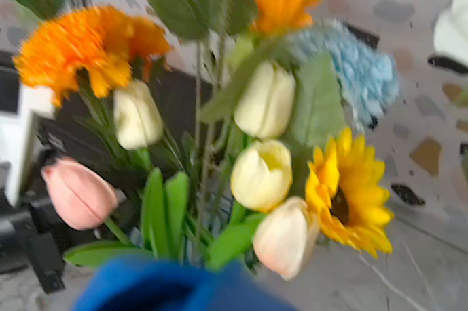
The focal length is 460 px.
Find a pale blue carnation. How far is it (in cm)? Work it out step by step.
Pixel: (366, 68)
Edges: (315, 24), (387, 108)
Apparent size = √((387 - 315)² + (108 - 24)²) = 111 px
True size ≈ 6.1 cm
Distance from the camera = focal length × true size / apparent size = 460 × 6.1 / 111 = 25.3 cm
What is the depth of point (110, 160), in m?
0.33
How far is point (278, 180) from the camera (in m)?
0.26
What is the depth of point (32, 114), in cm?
29.3
